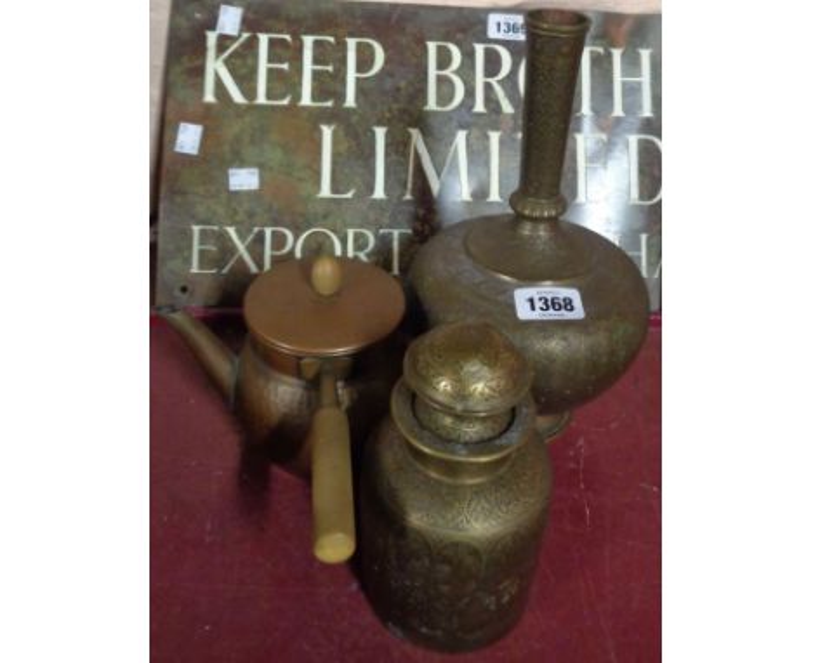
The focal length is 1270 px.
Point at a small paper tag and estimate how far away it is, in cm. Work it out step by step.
Pixel: (548, 304)
Edge pixels: (515, 302), (581, 304)
Size in pixels = √((581 - 515)² + (304 - 302)²) = 66 px
Physical size ≈ 3.7 cm
Distance from the camera = focal length · physical size / size in pixels = 1270 · 3.7 / 66 = 71.2 cm
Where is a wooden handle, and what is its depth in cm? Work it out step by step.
Pixel: (332, 483)
Edge pixels: (323, 375), (334, 563)
Size in pixels = √((334 - 323)² + (563 - 375)²) = 188 px
Physical size ≈ 8.9 cm
Distance from the camera = focal length · physical size / size in pixels = 1270 · 8.9 / 188 = 60.1 cm
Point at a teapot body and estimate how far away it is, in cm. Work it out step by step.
Pixel: (299, 400)
Edge pixels: (237, 415), (395, 380)
Size in pixels = √((395 - 237)² + (415 - 380)²) = 162 px
Physical size ≈ 9.0 cm
Distance from the camera = focal length · physical size / size in pixels = 1270 · 9.0 / 162 = 70.6 cm
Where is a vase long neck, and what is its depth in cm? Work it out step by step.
Pixel: (548, 110)
Edge pixels: (535, 219), (558, 11)
Size in pixels = √((558 - 535)² + (219 - 11)²) = 209 px
Physical size ≈ 11.6 cm
Distance from the camera = focal length · physical size / size in pixels = 1270 · 11.6 / 209 = 70.5 cm
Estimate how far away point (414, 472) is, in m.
0.634
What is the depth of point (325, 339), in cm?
68.2
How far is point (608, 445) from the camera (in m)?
0.831
